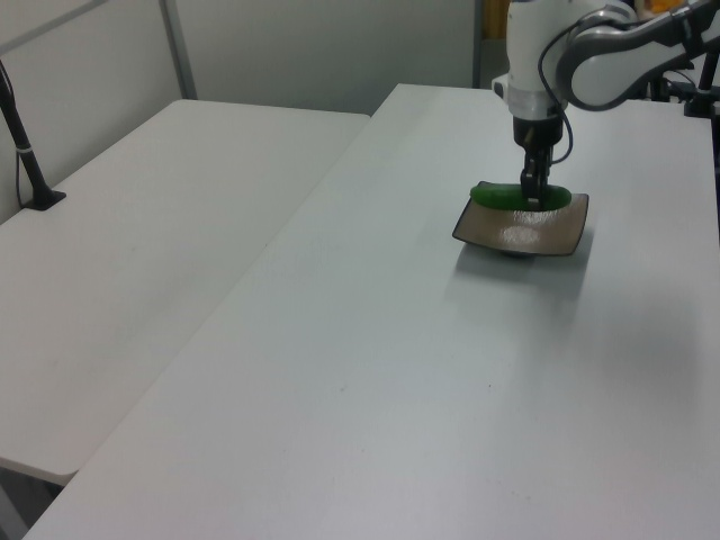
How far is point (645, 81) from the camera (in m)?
0.866
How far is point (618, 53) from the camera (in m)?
0.844
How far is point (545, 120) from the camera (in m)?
1.037
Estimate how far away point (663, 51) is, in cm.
83.1
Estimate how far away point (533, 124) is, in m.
1.056
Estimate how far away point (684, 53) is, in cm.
83.1
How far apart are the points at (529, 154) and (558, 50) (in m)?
0.172
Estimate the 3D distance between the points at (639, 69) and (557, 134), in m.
0.209
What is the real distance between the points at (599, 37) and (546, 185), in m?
0.336
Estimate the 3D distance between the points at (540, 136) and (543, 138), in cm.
0.7
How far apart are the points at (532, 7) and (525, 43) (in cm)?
4.9
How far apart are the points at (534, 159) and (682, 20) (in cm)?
30.9
